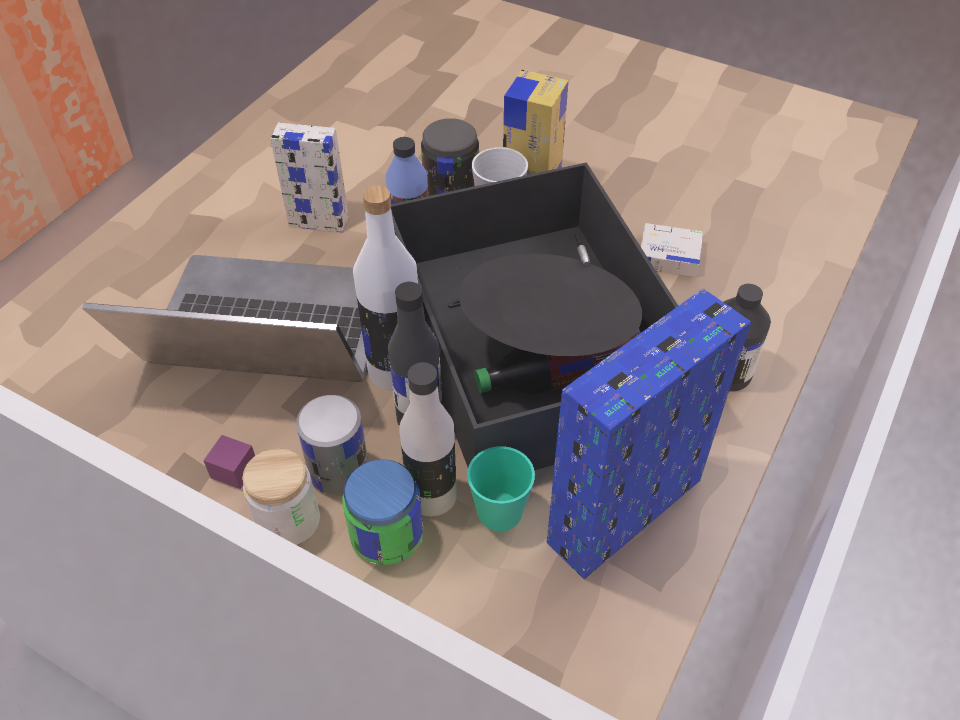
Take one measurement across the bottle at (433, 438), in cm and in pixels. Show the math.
Real size: about 5.7 cm
Edge pixels: (401, 441), (454, 437)
Size in pixels = sqrt((454 - 401)^2 + (441 - 437)^2) = 53 px
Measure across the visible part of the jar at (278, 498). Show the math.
Real size: about 7.2 cm
Edge pixels: (249, 508), (312, 487)
Size in pixels = sqrt((312 - 249)^2 + (508 - 487)^2) = 66 px
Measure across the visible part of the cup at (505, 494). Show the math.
Real size: about 9.5 cm
Edge pixels: (492, 447), (515, 525)
Size in pixels = sqrt((515 - 492)^2 + (525 - 447)^2) = 81 px
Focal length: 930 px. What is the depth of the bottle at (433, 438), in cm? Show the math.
Depth = focal length * real size / size in pixels = 930 * 5.7 / 53 = 100.0 cm
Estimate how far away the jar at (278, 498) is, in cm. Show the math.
Depth = focal length * real size / size in pixels = 930 * 7.2 / 66 = 101.5 cm
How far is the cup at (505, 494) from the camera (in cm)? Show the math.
Depth = focal length * real size / size in pixels = 930 * 9.5 / 81 = 109.1 cm
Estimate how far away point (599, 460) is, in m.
0.880
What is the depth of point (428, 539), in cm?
108.9
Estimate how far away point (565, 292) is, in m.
1.225
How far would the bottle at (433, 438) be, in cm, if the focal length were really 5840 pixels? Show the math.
Depth = focal length * real size / size in pixels = 5840 * 5.7 / 53 = 628.1 cm
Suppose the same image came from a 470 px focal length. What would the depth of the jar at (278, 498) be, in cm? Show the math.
Depth = focal length * real size / size in pixels = 470 * 7.2 / 66 = 51.3 cm
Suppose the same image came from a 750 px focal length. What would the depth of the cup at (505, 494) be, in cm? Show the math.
Depth = focal length * real size / size in pixels = 750 * 9.5 / 81 = 88.0 cm
